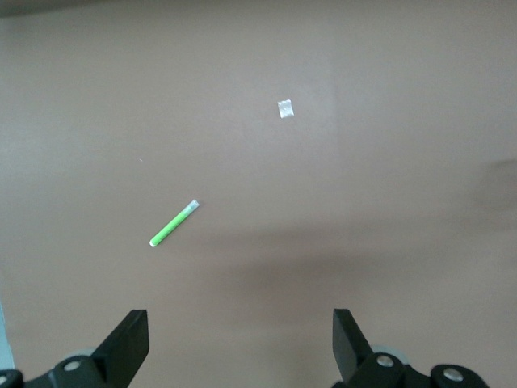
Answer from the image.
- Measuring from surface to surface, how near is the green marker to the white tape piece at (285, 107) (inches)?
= 9.1
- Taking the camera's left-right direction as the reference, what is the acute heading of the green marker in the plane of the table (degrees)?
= 43
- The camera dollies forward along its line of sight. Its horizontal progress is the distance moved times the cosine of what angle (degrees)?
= 81
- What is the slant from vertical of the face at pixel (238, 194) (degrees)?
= 90
